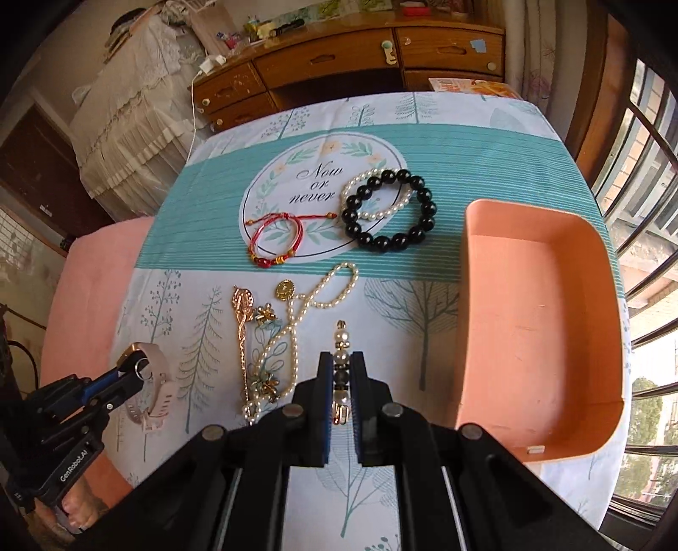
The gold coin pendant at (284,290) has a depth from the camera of 0.229 meters.
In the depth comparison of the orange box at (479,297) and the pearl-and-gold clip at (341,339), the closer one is the pearl-and-gold clip.
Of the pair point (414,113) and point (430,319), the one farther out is point (414,113).
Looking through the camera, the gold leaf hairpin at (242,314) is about 0.232 meters away.
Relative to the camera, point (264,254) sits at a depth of 0.259 meters.
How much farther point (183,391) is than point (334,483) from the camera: 0.066 meters.
